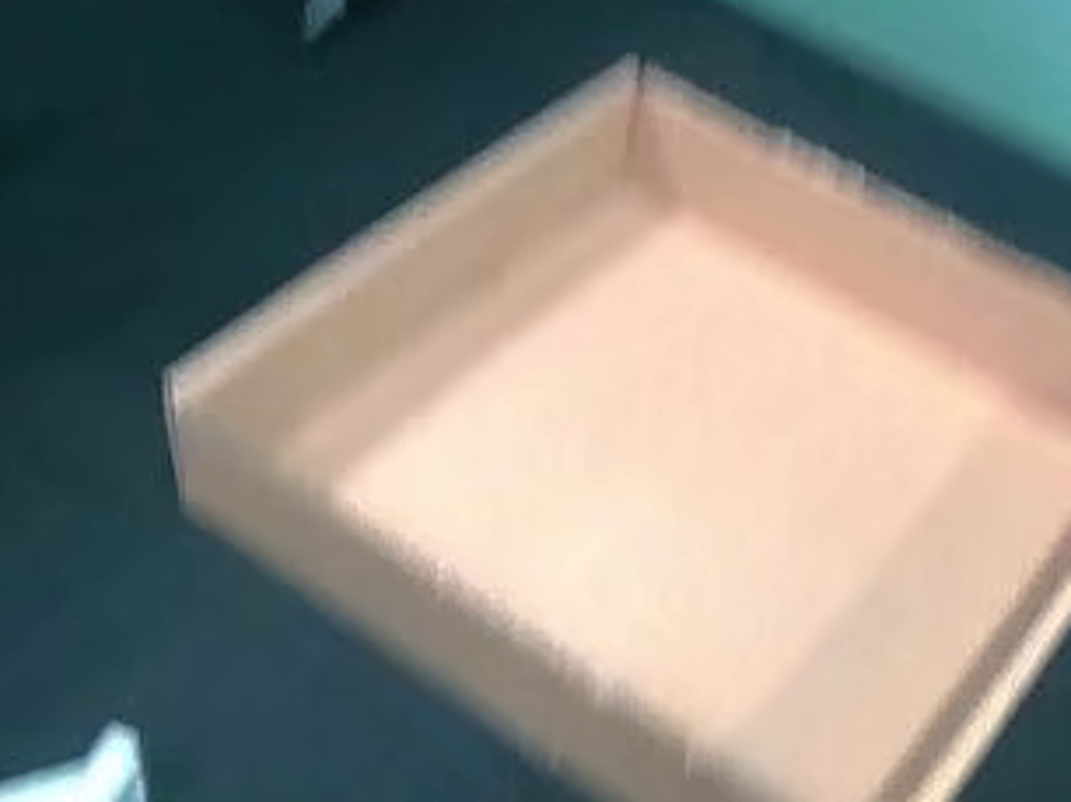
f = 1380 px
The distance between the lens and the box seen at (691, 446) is 39.0 cm.
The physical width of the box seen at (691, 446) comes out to 20.4 cm.
